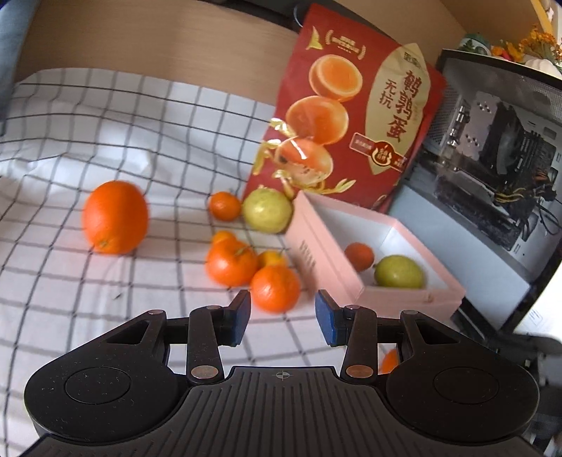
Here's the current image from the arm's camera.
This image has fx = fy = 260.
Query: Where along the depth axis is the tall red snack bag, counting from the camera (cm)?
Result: 33.8 cm
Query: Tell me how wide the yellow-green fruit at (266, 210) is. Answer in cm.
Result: 6.7 cm
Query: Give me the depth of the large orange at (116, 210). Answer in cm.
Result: 19.5 cm
